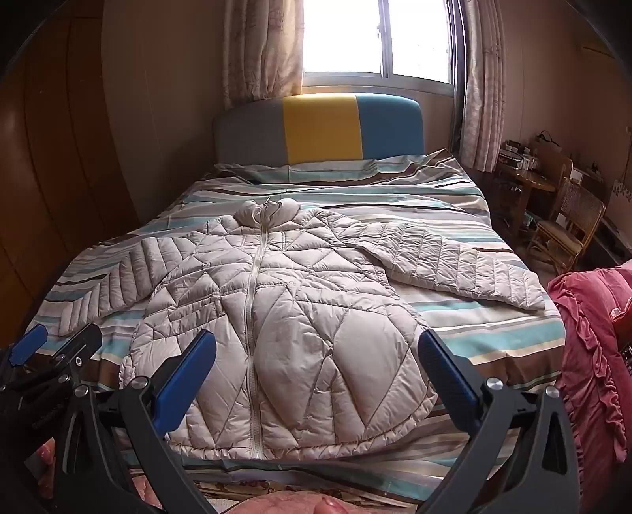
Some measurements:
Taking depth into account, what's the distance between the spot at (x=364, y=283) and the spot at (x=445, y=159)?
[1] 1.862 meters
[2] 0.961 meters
2

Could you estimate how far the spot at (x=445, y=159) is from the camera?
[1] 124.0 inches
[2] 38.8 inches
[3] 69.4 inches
2

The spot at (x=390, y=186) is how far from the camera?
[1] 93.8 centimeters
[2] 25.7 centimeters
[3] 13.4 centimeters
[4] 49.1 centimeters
1

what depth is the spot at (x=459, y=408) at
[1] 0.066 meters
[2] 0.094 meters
1

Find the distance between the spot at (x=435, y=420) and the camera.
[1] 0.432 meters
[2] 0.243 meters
2

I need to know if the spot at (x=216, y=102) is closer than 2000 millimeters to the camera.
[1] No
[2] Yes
2

